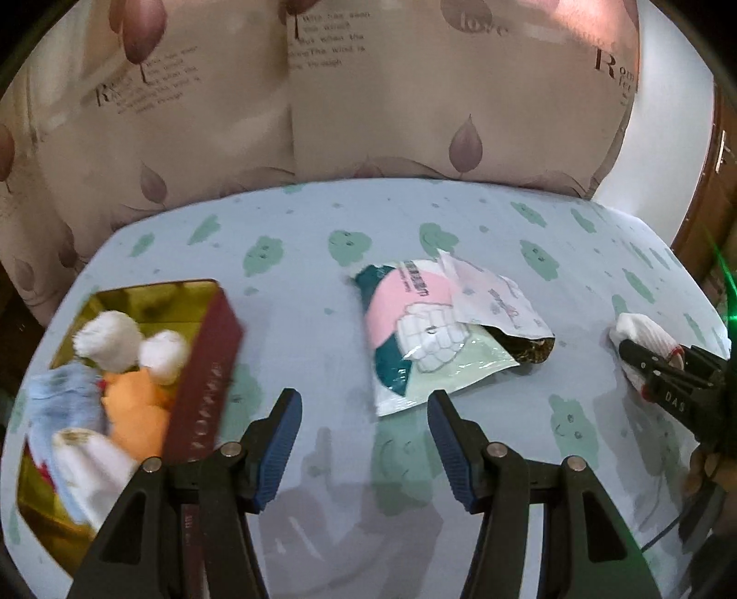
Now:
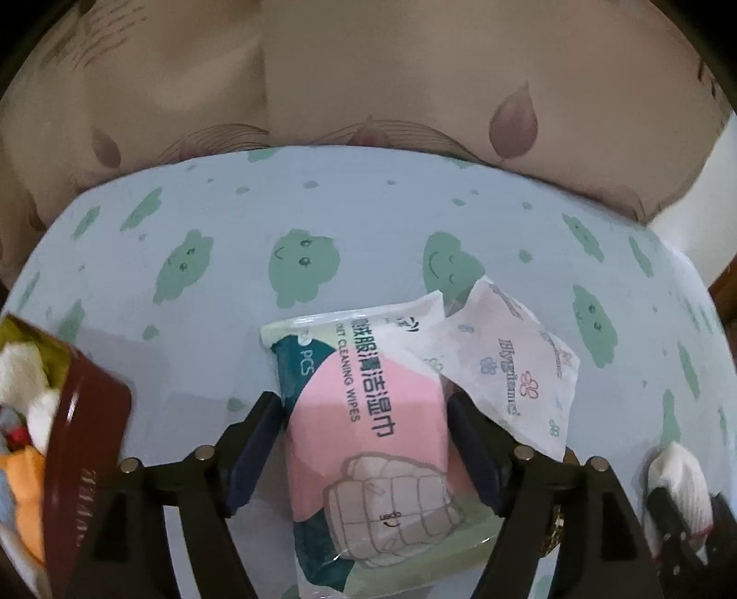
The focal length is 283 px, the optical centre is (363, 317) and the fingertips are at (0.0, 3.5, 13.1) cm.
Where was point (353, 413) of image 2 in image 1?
[407, 289]
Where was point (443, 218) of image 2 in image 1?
[427, 215]
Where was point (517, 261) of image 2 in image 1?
[479, 232]
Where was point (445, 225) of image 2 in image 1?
[429, 218]
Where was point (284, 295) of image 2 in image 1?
[343, 260]
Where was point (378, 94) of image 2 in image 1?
[371, 141]
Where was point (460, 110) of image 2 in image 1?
[428, 143]
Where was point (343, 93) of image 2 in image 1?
[347, 142]
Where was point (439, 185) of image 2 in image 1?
[421, 196]
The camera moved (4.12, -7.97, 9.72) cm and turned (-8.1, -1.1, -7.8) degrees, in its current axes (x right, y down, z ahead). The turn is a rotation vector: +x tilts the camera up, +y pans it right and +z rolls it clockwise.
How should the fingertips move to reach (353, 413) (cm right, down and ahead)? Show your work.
In image 1: (407, 289)
Lens distortion: small
Without the rotation = (407, 289) rotated by (8.1, 1.1, 7.8) degrees = (420, 255)
Disparity in y = 255 - 413 = -158 px
Pixels from centre = 255 - 317 = -62 px
Depth = (focal length · move down - pixels from centre · move ahead) / disparity = (283 · (-7.97) - (-62) · 9.72) / (-158) = (-2255.51 - (-602.64)) / (-158) = -1652.87 / (-158) = 10.5 cm
Right of the camera = (x - centre x) · depth / focal length = (353 - 363) · 10.5 / 283 = -0.4 cm
Down from the camera = (y - centre y) · depth / focal length = (413 - 317) · 10.5 / 283 = 3.6 cm
From the fingertips = (right, down, depth) - fingertips = (-0.4, 3.6, 10.5) - (0.0, 3.5, 13.1) = (-0.4, 0.1, -2.6) cm
Is that point where the fingertips would close? maybe
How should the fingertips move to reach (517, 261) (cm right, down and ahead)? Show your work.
In image 1: (479, 232)
Lens distortion: too large to triangulate
Depth ≈ 18.4 cm
Right of the camera ≈ 11.4 cm
Down from the camera ≈ -4.1 cm
From the fingertips = (right, down, depth) - fingertips = (11.4, -4.1, 18.4) - (0.0, 3.5, 13.1) = (11.4, -7.6, 5.3) cm
Is that point where the fingertips would close? no
